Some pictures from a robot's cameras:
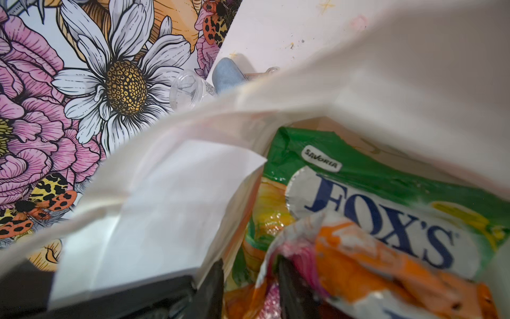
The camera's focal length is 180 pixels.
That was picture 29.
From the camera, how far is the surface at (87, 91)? Roughly 13.1 in
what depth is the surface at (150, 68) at Roughly 15.2 in
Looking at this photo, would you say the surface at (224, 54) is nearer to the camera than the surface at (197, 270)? Nope
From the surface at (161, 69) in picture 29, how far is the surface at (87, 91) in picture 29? Roughly 5.7 in
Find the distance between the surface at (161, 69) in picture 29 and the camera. Roughly 15.9 in
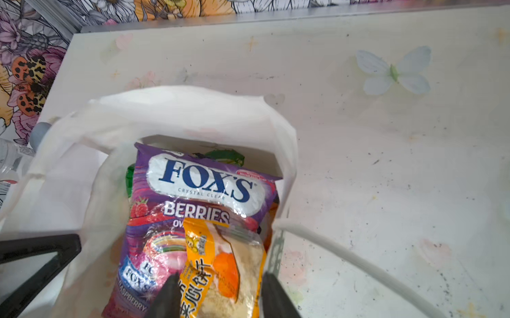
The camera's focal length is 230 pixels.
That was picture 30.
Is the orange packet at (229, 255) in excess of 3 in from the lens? Yep
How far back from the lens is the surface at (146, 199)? Roughly 6.6 in
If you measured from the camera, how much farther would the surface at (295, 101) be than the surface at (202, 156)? Roughly 8.9 in
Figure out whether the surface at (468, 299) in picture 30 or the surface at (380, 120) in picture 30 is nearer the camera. The surface at (468, 299) in picture 30
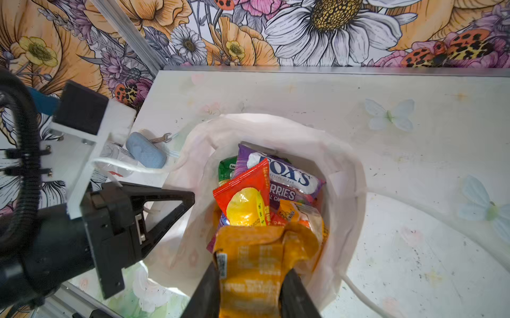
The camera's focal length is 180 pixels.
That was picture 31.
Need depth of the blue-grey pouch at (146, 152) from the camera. Roughly 20.8 in
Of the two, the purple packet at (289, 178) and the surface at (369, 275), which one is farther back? The surface at (369, 275)
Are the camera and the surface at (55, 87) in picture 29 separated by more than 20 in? Nope
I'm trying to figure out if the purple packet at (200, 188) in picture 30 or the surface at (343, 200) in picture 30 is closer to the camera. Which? The purple packet at (200, 188) in picture 30
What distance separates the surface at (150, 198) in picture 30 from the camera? Roughly 6.6 in
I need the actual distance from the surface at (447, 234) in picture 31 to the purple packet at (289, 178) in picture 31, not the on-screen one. Roughly 13.5 in
